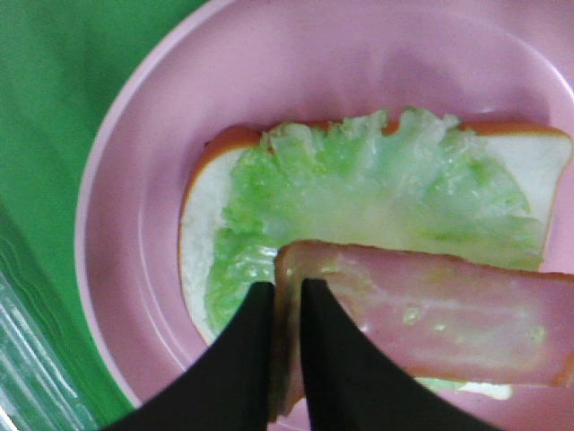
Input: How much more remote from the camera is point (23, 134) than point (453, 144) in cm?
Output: 2.2 centimeters
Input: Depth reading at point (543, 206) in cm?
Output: 15.0 centimeters
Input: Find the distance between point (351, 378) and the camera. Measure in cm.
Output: 7.3 centimeters
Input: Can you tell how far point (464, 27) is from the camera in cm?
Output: 14.4 centimeters
